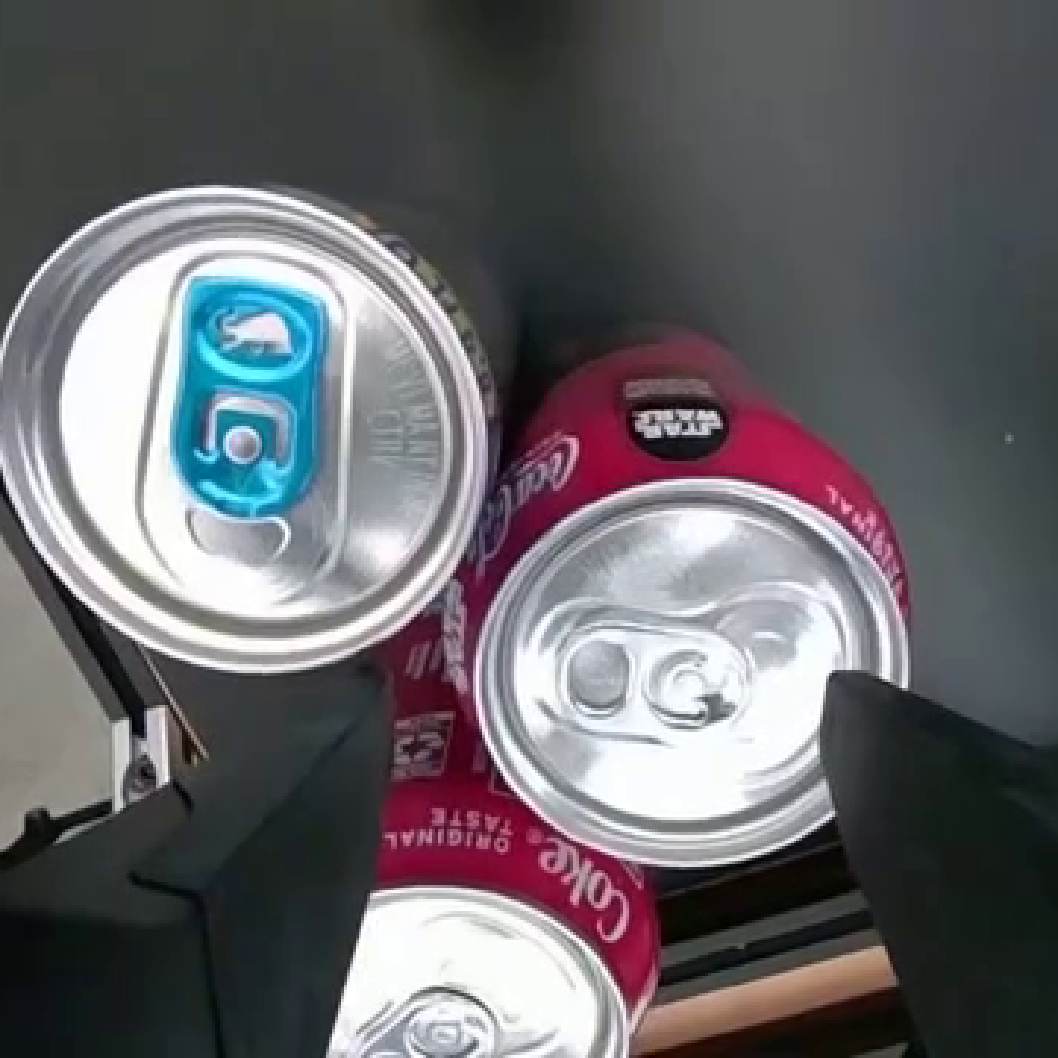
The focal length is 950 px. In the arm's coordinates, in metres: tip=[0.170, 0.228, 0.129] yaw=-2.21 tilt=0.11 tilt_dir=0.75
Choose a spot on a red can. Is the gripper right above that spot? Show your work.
Red can: pixel (692, 683)
Going straight down, the gripper lands at: (613, 642)
Error right in the picture ≈ 0.011 m
Error up in the picture ≈ -0.006 m
Picture right, in the arm's axes = (cos(yaw), sin(yaw)) = (cos(-2.21), sin(-2.21)) = (-0.597, -0.803)
Picture up, in the arm's axes = (-sin(yaw), cos(yaw)) = (0.803, -0.597)
Move = error right × picture right + error up × picture up = 0.011 × (-0.597, -0.803) + (-0.006) × (0.803, -0.597) = (-0.011, -0.005) m
New position = tip + move = (0.170, 0.228) + (-0.011, -0.005) = (0.159, 0.223) m
Distance to move = √((-0.011)² + (-0.005)²) = 0.012 m
Lined up (within 0.02 m)? 0.012 < 0.02, so yes
